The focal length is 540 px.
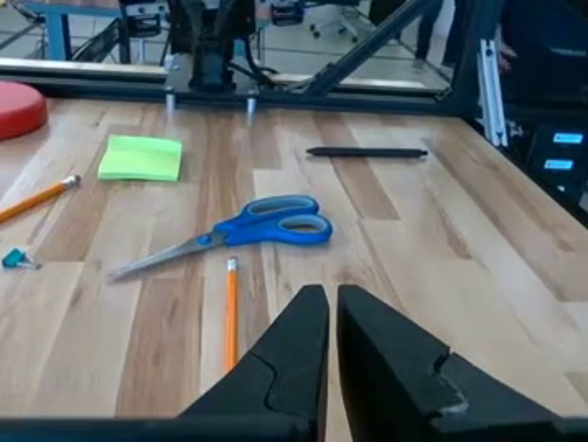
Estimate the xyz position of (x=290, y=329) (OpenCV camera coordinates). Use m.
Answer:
(-0.001, 0.017, 0.082)

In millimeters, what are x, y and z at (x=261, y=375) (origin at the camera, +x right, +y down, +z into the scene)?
(-4, 19, 67)

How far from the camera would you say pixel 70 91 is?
2.305ft

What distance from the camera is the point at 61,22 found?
160.6 cm

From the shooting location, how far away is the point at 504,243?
475mm

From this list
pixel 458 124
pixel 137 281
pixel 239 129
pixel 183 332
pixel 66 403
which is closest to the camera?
pixel 66 403

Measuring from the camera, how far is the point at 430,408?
0.198ft

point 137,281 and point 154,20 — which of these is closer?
point 137,281

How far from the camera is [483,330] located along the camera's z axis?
37.6 centimetres

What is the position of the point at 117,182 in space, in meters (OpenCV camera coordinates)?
(-0.168, -0.037, 0.509)

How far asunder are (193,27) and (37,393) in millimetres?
383

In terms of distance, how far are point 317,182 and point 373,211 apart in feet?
0.249

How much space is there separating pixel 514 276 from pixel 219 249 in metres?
0.241

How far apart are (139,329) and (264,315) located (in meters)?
0.081

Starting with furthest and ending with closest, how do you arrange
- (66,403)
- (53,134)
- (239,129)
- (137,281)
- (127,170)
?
(239,129) > (53,134) > (127,170) > (137,281) > (66,403)

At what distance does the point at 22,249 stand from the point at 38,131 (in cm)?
25.5

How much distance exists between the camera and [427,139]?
68.8 centimetres

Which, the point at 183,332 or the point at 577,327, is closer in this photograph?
the point at 183,332

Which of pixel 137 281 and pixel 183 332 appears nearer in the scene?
pixel 183 332

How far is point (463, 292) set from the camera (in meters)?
0.412

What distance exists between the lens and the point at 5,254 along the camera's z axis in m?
0.390

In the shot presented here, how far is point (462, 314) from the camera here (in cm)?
39.0

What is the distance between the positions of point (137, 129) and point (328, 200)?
0.262 metres
